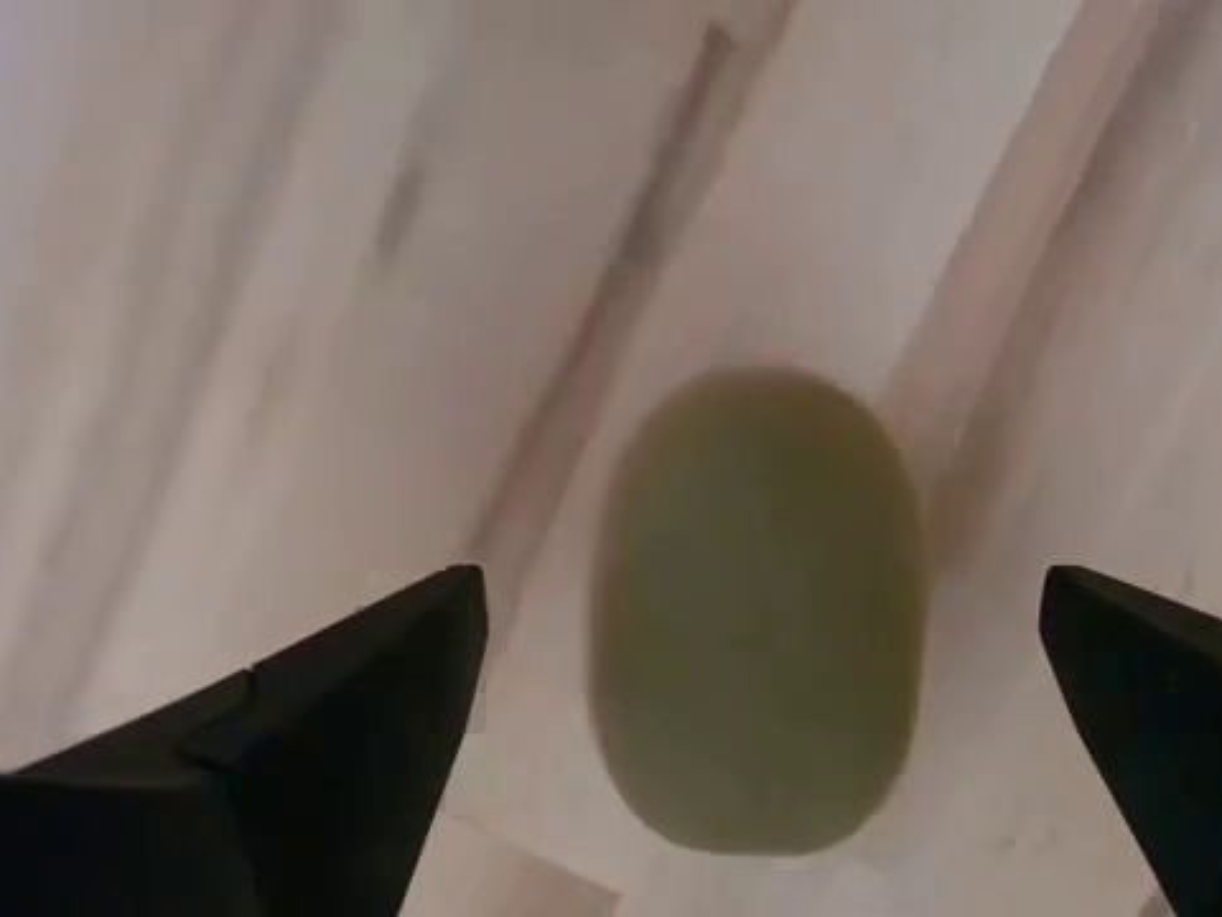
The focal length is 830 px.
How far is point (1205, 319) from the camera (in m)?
0.138
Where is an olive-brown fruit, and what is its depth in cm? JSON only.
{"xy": [759, 612], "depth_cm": 11.3}
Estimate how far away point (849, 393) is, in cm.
14.0
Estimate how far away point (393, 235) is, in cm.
14.1
